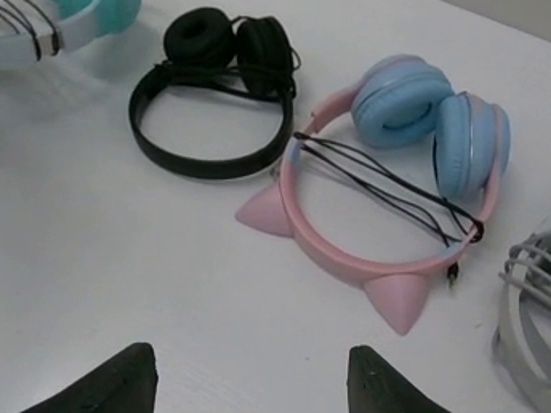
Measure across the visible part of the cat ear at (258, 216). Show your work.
Physical size ~ 3.9 cm
Edge pixels: (241, 222), (284, 209)
Size in the image = sqrt((284 - 241)**2 + (222 - 209)**2) = 45 px
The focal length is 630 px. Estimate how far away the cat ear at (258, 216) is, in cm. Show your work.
Distance = focal length * physical size / size in the image = 630 * 3.9 / 45 = 54.6 cm
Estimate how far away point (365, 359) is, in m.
0.130
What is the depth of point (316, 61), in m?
0.628
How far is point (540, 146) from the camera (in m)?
0.583
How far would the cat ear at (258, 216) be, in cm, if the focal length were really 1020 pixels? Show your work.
Distance = focal length * physical size / size in the image = 1020 * 3.9 / 45 = 88.4 cm
